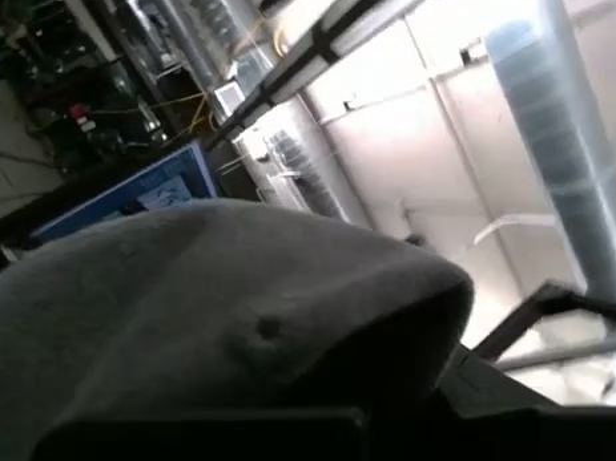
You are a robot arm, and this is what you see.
Tell me the distance between the camera and the spot at column 459, row 234. (Unit: m) Tell me briefly. Answer: About 2.97 meters.
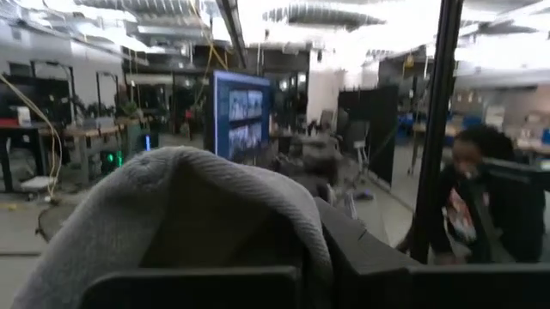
Tell me the distance between the camera and the spot at column 236, row 155. (Unit: m) Tell me briefly. Answer: About 1.28 meters.
